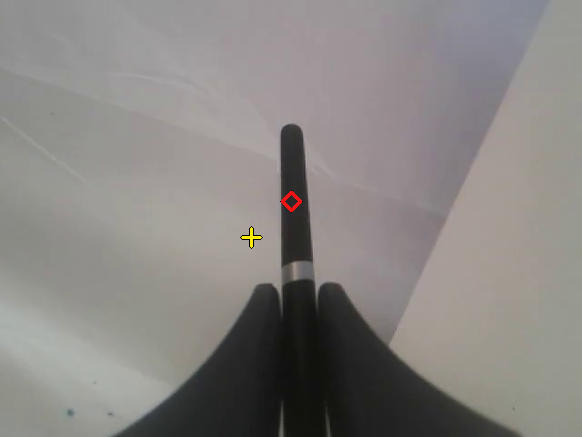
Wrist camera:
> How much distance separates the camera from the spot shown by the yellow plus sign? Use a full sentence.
The spot shown by the yellow plus sign lies at roughly 441 millimetres from the camera.
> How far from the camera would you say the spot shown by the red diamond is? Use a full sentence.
From the lens, the spot shown by the red diamond is about 130 millimetres away.
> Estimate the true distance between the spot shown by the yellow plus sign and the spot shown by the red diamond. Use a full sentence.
The estimated distance from the spot shown by the red diamond to the spot shown by the yellow plus sign is 315 millimetres.
